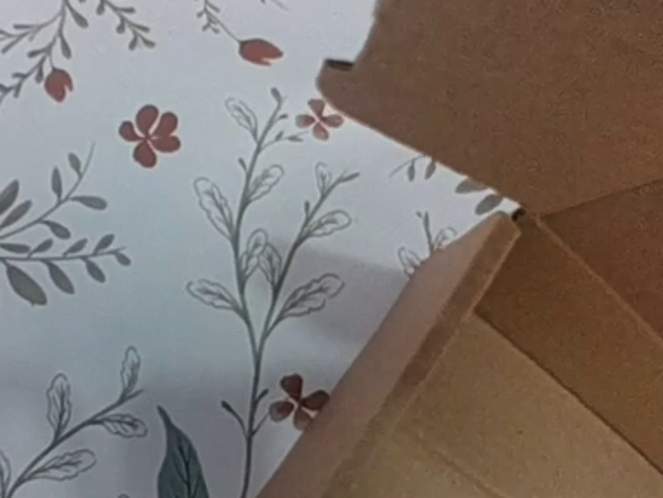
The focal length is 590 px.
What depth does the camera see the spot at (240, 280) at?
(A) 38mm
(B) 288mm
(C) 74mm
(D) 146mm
D
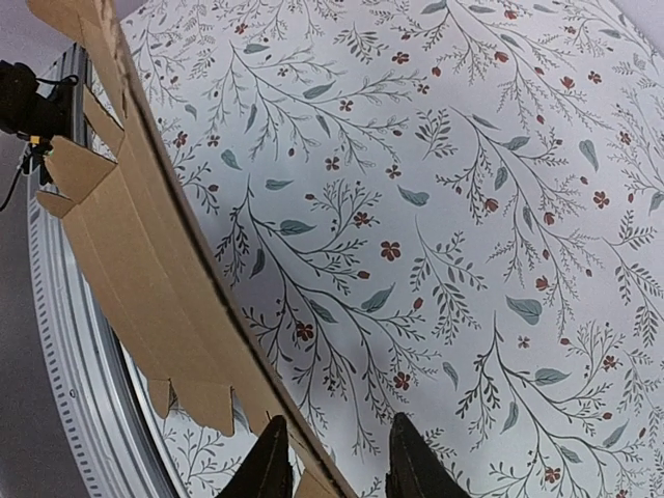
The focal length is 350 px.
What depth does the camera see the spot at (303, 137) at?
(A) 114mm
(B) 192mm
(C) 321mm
C
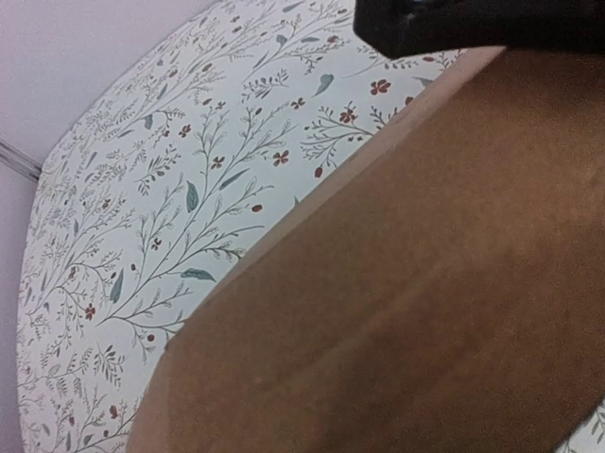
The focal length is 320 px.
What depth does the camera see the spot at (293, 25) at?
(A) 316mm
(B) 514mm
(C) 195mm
A
